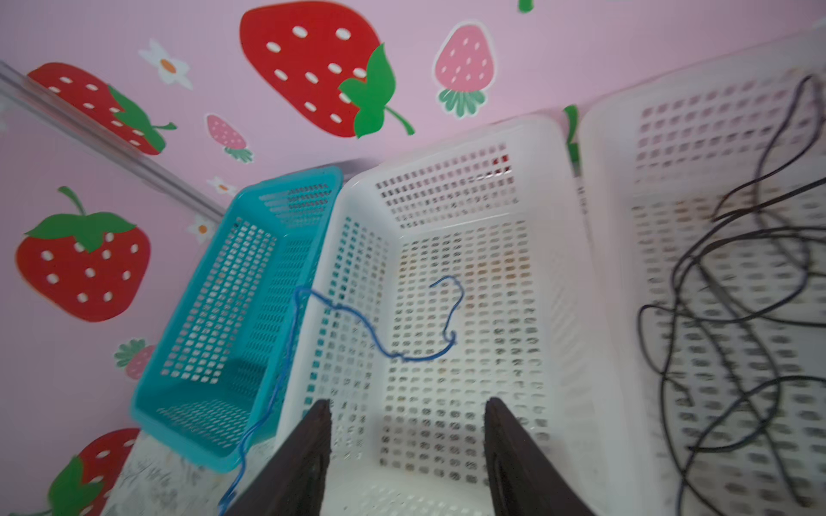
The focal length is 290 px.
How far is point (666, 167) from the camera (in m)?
0.280
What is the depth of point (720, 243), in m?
0.254
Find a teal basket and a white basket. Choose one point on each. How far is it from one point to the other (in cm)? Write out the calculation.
Teal basket: at (208, 382), depth ≈ 45.4 cm
White basket: at (469, 210), depth ≈ 37.0 cm
Gap in the image plane ≈ 46.1 cm
Depth gap = 45.4 - 37.0 = 8.4 cm
Distance = √(gap in the image plane² + depth gap²) = √(46.1² + 8.4²) = 46.9 cm
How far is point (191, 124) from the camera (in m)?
0.479
